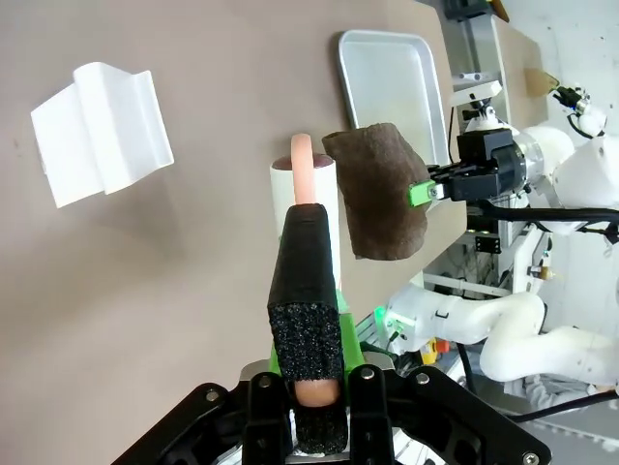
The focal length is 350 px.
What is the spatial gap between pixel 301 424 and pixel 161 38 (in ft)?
1.332

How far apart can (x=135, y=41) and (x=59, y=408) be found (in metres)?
0.417

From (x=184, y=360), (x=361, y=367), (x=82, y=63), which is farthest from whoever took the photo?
(x=184, y=360)

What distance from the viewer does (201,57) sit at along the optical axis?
36.0 centimetres

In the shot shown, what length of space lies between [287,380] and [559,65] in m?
4.145

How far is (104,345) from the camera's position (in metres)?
0.327

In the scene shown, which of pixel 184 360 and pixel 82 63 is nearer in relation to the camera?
pixel 82 63

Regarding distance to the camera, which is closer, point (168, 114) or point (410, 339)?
point (168, 114)

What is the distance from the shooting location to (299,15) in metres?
0.446

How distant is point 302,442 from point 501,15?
4.090 m

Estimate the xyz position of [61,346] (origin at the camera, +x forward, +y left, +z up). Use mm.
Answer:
(292, 270, -101)

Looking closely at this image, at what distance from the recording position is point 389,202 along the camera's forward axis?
0.379 meters

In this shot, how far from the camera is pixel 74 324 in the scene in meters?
0.302

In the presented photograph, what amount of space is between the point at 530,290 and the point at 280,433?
2.578 meters

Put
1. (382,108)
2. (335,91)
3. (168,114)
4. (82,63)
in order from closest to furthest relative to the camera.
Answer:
(82,63) → (168,114) → (335,91) → (382,108)

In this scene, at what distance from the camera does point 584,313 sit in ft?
10.608

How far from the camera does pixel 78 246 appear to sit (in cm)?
30.0

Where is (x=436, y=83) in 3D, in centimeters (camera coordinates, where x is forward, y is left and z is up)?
(69.4, -27.0, 37.4)

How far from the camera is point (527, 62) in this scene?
1.829m

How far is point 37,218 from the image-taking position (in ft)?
0.869

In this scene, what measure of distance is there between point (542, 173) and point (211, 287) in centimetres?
46.0

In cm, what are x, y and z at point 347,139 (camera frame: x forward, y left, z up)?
(36.5, -3.4, 12.1)

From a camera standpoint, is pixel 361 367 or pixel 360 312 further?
pixel 360 312
